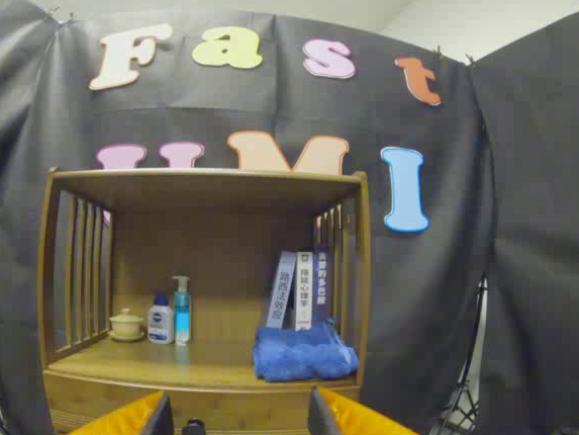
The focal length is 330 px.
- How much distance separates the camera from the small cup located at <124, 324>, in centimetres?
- 65.7 centimetres
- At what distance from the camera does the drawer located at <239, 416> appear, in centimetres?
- 42.3 centimetres
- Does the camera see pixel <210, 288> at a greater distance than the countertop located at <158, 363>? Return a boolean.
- true
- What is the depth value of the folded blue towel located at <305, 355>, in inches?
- 19.1 inches
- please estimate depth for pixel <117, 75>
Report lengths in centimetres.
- 92.8 centimetres
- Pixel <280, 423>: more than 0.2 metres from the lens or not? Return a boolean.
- true
